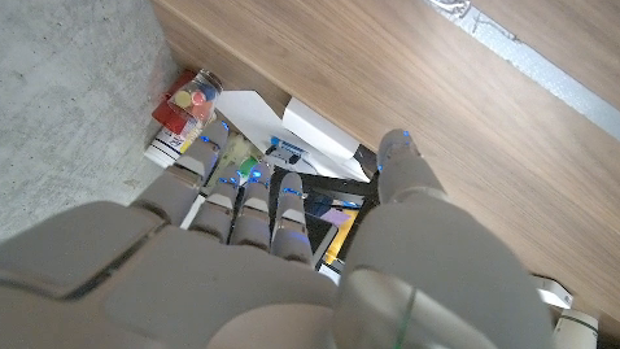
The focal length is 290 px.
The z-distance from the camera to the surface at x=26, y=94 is 0.409m.
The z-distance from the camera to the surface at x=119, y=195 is 0.835m.
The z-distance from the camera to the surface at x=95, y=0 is 0.428m.
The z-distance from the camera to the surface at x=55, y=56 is 0.420m.
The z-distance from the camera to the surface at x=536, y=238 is 0.423m.
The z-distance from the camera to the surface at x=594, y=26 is 0.182m.
